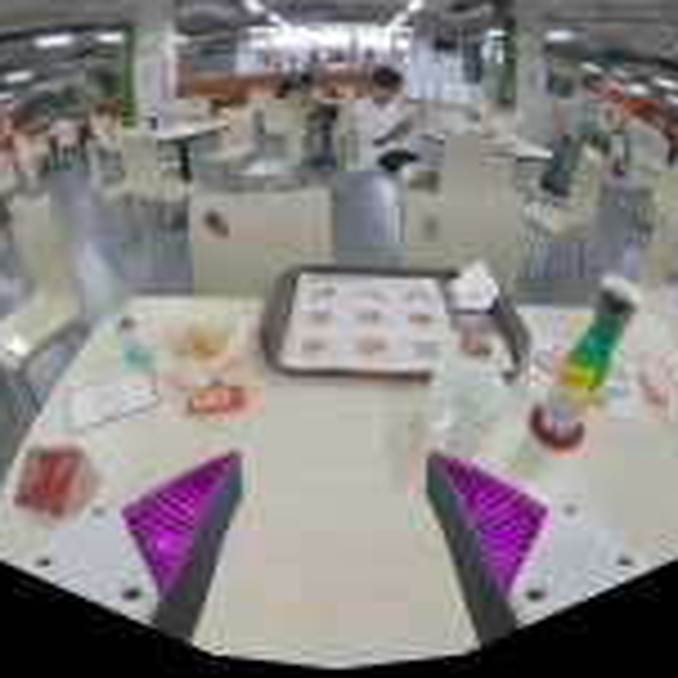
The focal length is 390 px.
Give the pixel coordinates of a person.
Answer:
(383, 127)

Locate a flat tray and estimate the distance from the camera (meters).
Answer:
[365,321], 0.650 meters

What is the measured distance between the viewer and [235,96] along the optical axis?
5.89 meters

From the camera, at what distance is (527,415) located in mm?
495

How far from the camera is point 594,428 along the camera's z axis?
1.529 feet

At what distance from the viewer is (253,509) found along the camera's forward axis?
394 millimetres

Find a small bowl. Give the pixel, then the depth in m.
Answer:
(204, 347), 0.541 m

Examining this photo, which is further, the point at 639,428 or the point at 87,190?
the point at 87,190

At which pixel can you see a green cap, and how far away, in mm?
[594,347], 398 mm

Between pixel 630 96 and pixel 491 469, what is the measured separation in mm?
8673

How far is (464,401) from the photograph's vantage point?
48.4cm

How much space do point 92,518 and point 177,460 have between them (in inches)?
15.43

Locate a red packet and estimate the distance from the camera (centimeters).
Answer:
[51, 482], 34.7 centimeters

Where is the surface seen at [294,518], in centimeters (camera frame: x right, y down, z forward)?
(-4.8, 19.3, 38.9)

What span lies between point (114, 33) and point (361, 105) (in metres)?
6.47

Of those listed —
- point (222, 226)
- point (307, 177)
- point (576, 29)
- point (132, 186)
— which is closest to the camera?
point (222, 226)

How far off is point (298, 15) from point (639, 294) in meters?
7.85

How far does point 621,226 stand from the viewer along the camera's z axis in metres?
3.23

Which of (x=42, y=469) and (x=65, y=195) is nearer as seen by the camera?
(x=42, y=469)

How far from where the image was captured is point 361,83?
545.0cm

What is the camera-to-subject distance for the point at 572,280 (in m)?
2.31

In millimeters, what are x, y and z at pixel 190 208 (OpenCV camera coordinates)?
(-350, -301, 841)

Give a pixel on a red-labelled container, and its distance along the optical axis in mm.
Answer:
[563,401], 421 mm
